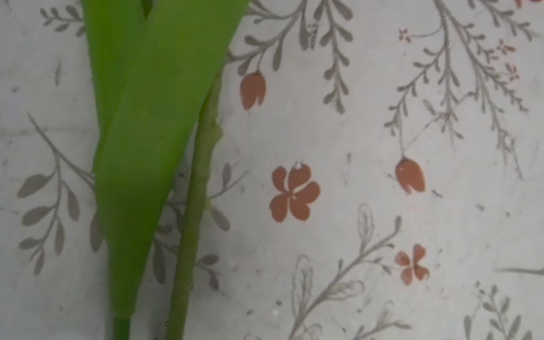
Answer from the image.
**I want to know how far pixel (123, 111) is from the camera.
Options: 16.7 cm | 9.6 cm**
9.6 cm

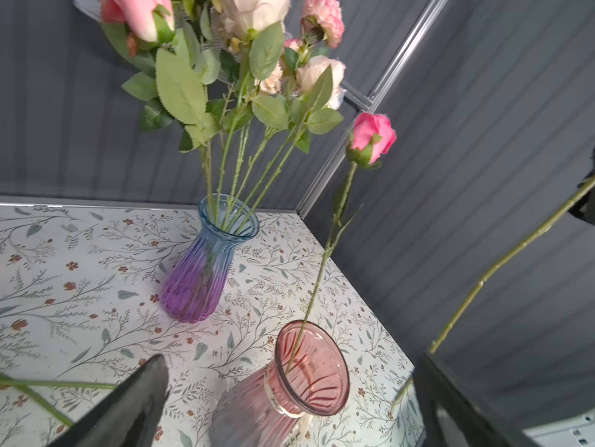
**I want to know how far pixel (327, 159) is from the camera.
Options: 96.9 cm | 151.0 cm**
96.9 cm

